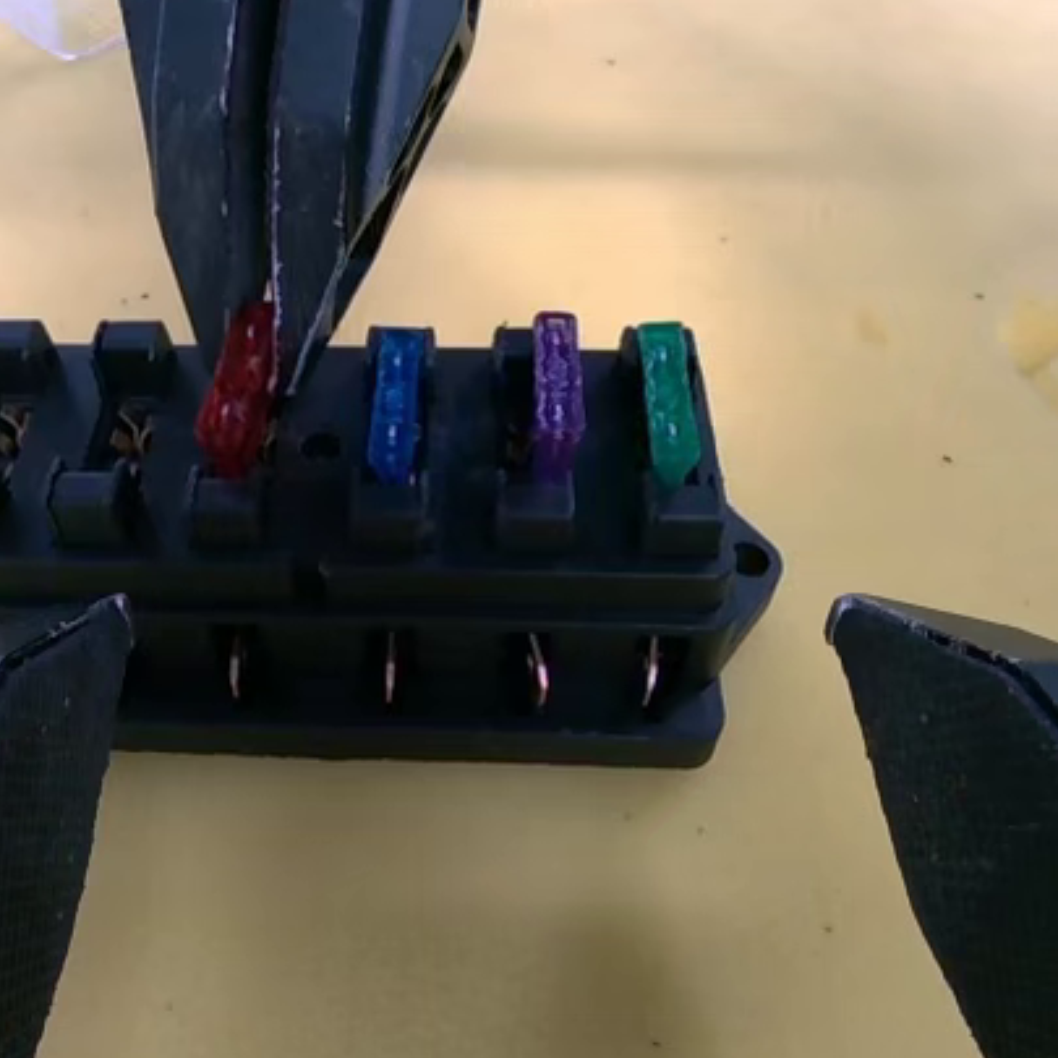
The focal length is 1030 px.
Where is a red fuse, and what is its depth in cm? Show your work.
Position in the image: (233, 421)
Edge pixels: (224, 476), (251, 305)
Size in the image = sqrt((251 - 224)^2 + (476 - 305)^2) = 173 px
Real size ≈ 1.9 cm
Distance = focal length * real size / size in the image = 1030 * 1.9 / 173 = 11.3 cm
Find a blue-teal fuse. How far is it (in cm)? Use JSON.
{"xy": [400, 348], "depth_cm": 12.1}
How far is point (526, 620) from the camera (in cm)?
11.7
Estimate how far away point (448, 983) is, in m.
0.11
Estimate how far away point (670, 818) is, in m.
0.13
